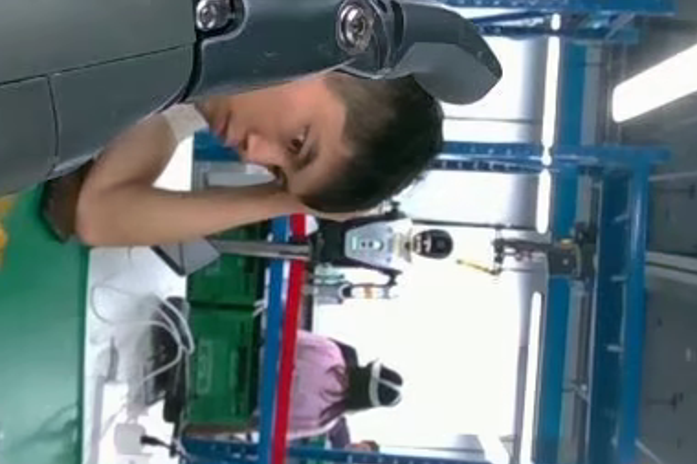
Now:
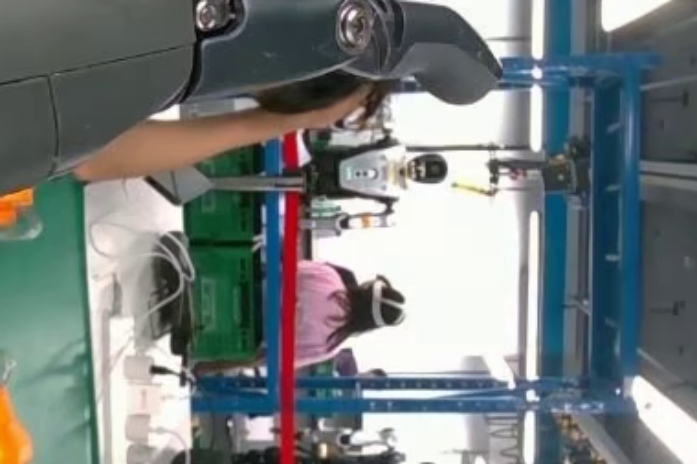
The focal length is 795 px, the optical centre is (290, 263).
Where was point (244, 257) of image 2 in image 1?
[245, 321]
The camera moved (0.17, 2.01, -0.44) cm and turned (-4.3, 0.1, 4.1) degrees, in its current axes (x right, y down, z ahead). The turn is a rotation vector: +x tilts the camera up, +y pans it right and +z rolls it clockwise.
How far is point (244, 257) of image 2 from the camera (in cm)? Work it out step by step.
Same point in image 1: (245, 321)
Lens distortion: small
Without the rotation = (245, 321) rotated by (4.3, -0.1, -4.1) degrees = (246, 264)
Shift in y = 264 - 257 = 7 px, too small to triangulate
Estimated depth: about 183.6 cm
